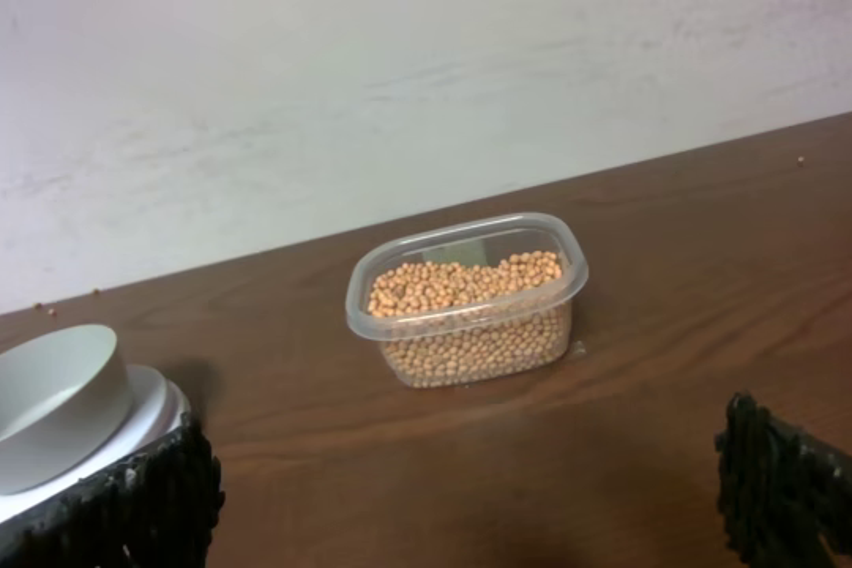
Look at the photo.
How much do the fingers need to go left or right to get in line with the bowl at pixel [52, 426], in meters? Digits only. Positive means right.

-0.227

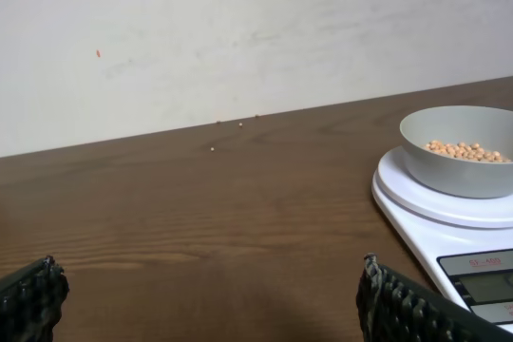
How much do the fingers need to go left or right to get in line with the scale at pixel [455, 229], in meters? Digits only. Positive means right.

0.211

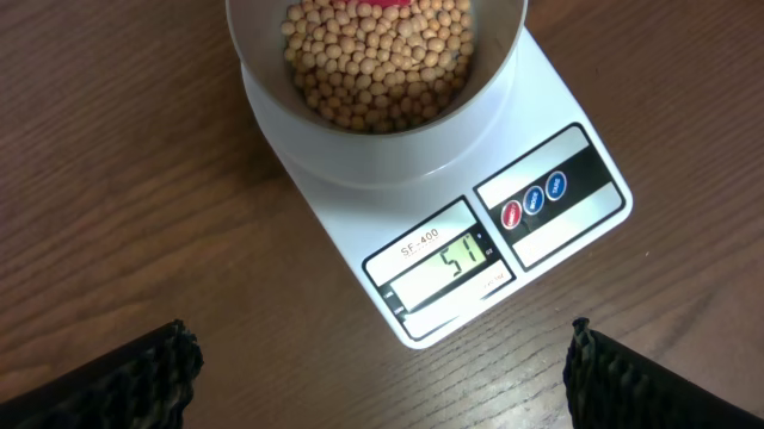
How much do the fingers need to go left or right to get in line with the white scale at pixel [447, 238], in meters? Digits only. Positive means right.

0.034

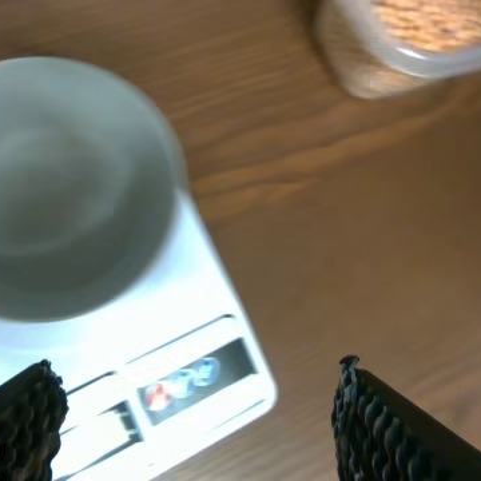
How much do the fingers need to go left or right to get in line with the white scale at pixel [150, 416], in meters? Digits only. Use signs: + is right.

-0.027

